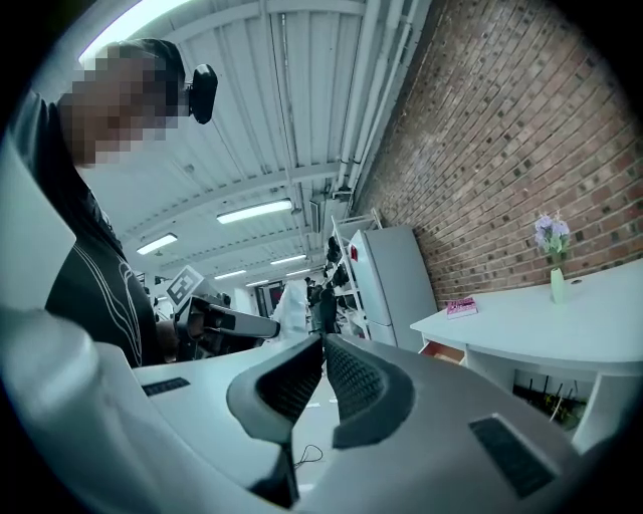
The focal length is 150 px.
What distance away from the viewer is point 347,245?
2.051m

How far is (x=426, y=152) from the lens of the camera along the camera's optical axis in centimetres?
101.8

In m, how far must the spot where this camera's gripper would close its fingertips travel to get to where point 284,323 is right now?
0.077

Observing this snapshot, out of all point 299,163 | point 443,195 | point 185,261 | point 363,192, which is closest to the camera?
point 443,195

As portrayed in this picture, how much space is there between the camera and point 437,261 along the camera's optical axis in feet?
4.091

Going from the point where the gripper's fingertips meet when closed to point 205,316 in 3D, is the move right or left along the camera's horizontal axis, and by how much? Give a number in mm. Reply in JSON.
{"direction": "left", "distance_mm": 147}

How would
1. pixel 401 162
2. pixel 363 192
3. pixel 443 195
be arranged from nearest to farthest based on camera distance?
pixel 443 195 < pixel 401 162 < pixel 363 192

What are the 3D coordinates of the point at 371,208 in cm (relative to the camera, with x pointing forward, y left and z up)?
(236.9, -81.2, 80.9)

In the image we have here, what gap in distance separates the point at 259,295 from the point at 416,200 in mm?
4703

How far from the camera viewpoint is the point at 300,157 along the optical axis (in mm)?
2025

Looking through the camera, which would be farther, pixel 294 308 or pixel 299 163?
pixel 299 163

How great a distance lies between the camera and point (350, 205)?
9.463 feet

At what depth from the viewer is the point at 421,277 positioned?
131.1 cm

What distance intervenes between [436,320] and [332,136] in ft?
7.846

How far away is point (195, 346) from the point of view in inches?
5.86

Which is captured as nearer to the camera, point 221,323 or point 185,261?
point 221,323

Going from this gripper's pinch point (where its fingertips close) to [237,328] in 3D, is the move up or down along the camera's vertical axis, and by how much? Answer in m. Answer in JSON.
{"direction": "down", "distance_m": 0.037}

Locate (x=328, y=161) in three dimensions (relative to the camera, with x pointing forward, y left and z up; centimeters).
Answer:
(222.2, -9.6, 156.9)

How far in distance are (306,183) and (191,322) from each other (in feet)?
9.229

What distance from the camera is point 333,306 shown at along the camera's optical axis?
234.2cm

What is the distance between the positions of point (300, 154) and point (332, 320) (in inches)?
102.00

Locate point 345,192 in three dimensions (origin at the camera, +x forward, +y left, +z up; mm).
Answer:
(2448, -393, 1111)

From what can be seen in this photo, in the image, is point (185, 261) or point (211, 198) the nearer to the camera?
point (211, 198)

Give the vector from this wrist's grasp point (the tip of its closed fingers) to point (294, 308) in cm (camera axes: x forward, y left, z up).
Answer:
(6.2, 2.5, -0.7)

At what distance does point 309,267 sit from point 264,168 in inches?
118.77

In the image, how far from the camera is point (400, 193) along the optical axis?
156.2 centimetres

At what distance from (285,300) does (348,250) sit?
5.820 feet
